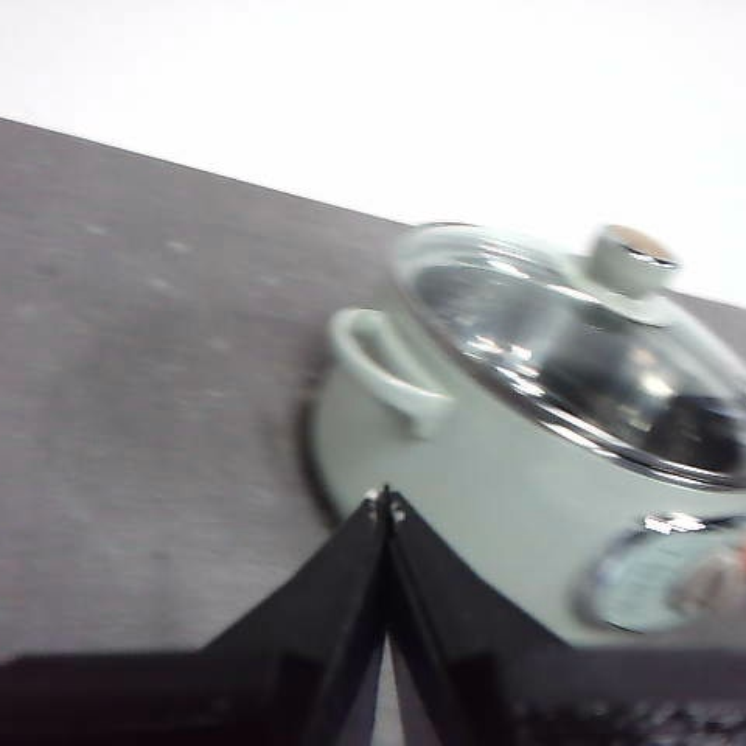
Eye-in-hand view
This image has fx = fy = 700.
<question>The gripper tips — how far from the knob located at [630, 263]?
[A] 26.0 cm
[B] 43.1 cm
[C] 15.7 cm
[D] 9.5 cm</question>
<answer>A</answer>
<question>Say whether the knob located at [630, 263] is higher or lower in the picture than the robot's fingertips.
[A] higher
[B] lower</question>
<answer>A</answer>
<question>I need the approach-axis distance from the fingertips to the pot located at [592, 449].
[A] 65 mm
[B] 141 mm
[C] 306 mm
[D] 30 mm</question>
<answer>B</answer>
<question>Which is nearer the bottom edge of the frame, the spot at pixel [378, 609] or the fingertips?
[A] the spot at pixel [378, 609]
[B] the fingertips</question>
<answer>A</answer>
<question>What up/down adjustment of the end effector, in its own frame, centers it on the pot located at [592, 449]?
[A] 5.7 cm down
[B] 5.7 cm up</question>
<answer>A</answer>
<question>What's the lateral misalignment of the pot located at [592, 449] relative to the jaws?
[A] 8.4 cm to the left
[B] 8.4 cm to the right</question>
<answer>B</answer>
